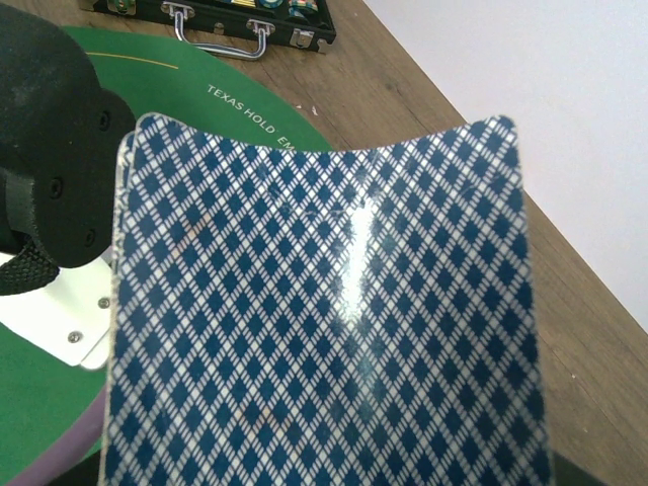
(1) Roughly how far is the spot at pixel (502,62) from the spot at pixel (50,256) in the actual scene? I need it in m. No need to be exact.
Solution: 0.57 m.
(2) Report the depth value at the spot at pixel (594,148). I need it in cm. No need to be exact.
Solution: 48 cm.
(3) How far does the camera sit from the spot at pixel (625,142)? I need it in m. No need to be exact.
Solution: 0.46 m.
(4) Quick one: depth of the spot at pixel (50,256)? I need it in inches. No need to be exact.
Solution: 4 in.
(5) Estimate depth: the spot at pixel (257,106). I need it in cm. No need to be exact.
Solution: 44 cm.
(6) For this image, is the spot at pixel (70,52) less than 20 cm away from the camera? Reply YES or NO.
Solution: YES.
